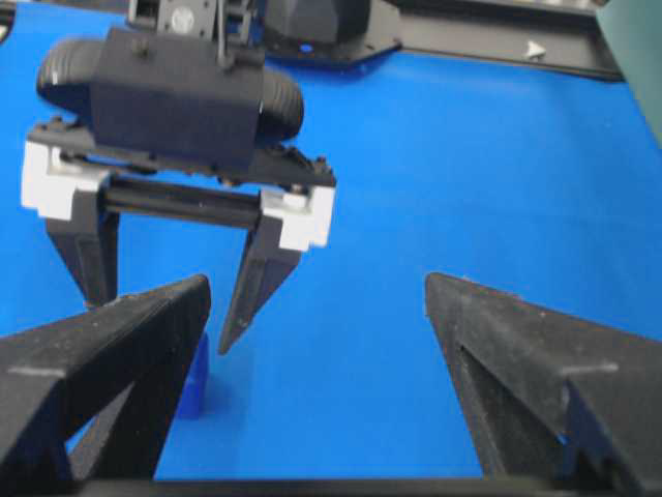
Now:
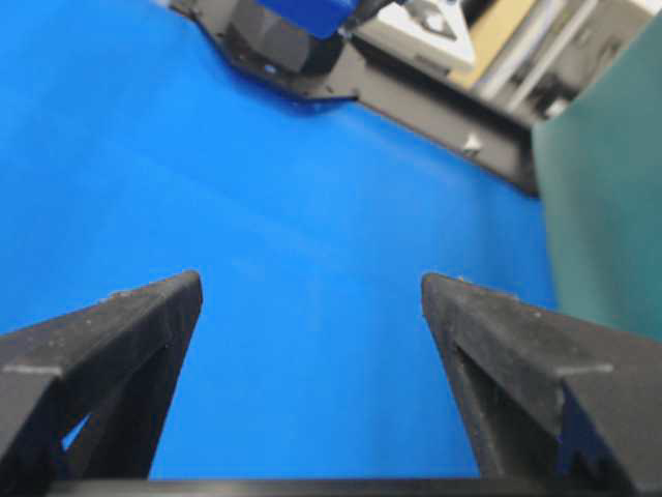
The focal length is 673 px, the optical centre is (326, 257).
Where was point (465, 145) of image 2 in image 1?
[528, 53]
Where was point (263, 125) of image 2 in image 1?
[314, 102]
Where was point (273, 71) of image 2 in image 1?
[310, 49]
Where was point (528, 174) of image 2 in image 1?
[606, 61]
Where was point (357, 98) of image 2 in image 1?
[400, 47]
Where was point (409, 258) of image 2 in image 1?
[495, 180]
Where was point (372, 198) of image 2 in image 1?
[442, 135]
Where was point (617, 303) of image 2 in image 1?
out of view
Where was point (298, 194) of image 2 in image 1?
[365, 154]
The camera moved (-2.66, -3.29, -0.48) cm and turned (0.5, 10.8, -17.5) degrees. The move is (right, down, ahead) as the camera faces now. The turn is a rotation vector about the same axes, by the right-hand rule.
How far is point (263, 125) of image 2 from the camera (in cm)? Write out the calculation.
Same point in image 1: (314, 102)
Lens distortion: small
Without the rotation = (314, 102) rotated by (-0.5, -10.8, 17.5) degrees = (235, 90)
Parallax in y = 90 - 125 = -35 px
Pixels from centre = 90 - 257 = -167 px
Depth = (focal length * move down - pixels from centre * move ahead) / parallax = (673 * (-3.29) - (-167) * (-0.48)) / (-35) = (-2214.17 - 80.16) / (-35) = -2294.33 / (-35) = 65.6 cm
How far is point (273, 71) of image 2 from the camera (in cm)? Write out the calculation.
Same point in image 1: (310, 49)
Lens distortion: small
Without the rotation = (310, 49) rotated by (-0.5, -10.8, 17.5) degrees = (247, 38)
Parallax in y = 38 - 71 = -33 px
Pixels from centre = 38 - 257 = -219 px
Depth = (focal length * move down - pixels from centre * move ahead) / parallax = (673 * (-3.29) - (-219) * (-0.48)) / (-33) = (-2214.17 - 105.12) / (-33) = -2319.29 / (-33) = 70.3 cm
